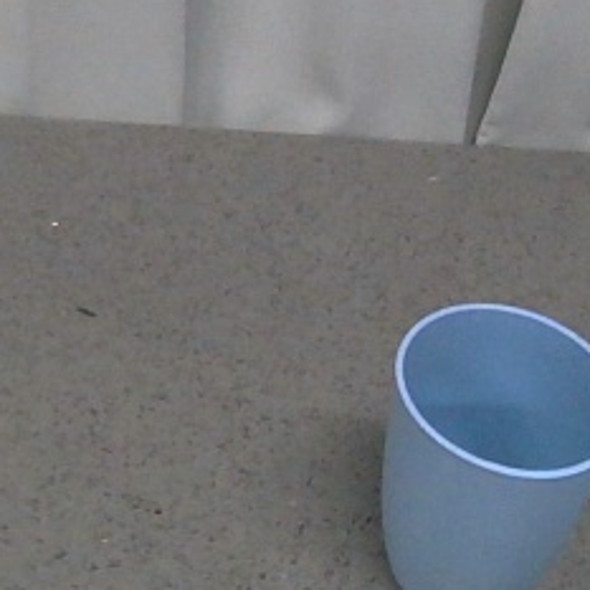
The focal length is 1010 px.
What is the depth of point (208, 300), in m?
0.53
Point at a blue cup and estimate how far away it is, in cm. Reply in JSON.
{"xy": [505, 426], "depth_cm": 39.7}
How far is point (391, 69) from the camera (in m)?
0.65
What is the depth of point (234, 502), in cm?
42.1
